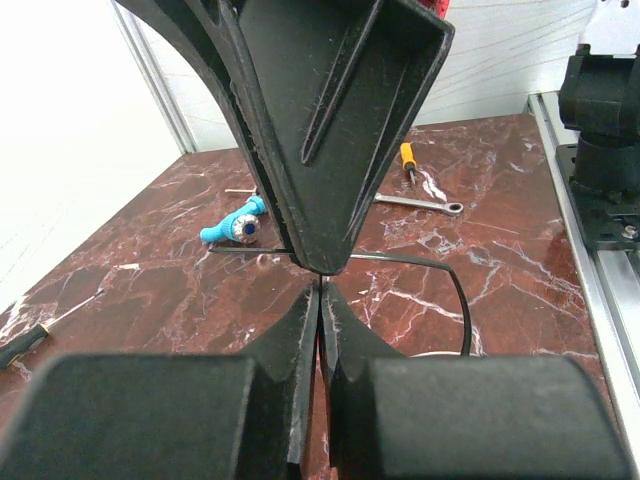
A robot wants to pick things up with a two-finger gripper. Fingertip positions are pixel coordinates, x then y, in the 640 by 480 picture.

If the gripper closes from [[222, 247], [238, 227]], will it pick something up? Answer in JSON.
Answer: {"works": true}

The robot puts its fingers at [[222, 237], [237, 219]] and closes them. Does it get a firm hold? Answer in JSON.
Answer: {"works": false, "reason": "finger_hits_object"}

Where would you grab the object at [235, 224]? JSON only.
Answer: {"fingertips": [[232, 247], [265, 227]]}

